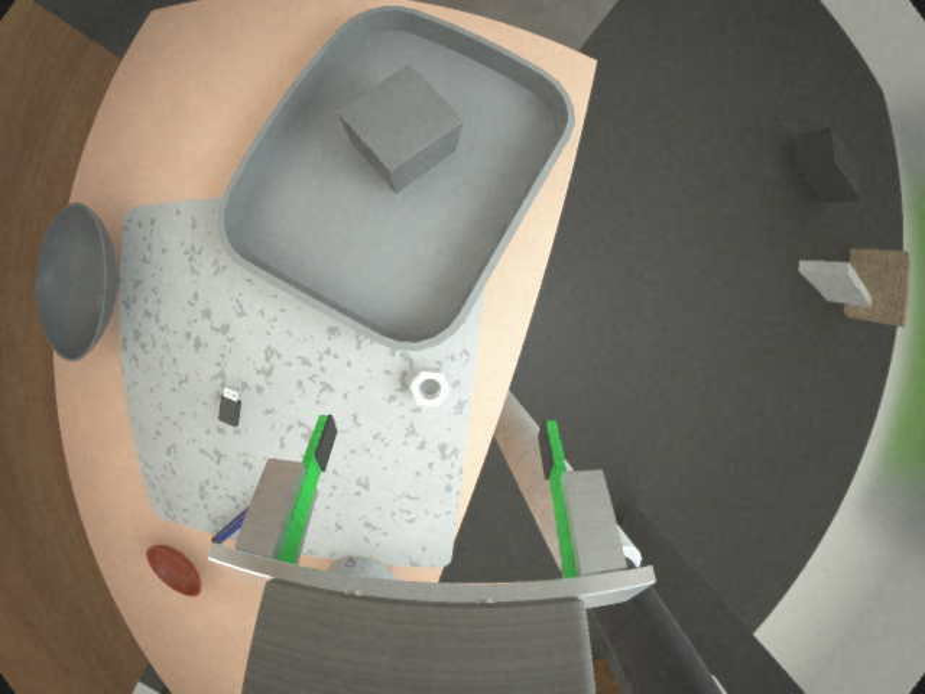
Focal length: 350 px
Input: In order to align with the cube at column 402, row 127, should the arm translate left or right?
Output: Left.
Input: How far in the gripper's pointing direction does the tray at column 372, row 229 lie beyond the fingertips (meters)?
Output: Roughly 0.155 m.
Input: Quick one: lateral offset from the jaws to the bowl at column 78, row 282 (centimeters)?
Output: Left by 39.1 cm.
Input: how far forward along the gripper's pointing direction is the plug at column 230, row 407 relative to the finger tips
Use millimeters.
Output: Roughly 77 mm.
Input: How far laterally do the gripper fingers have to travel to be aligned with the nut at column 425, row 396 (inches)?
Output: Left by 0.7 in.
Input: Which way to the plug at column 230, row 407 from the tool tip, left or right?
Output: Left.
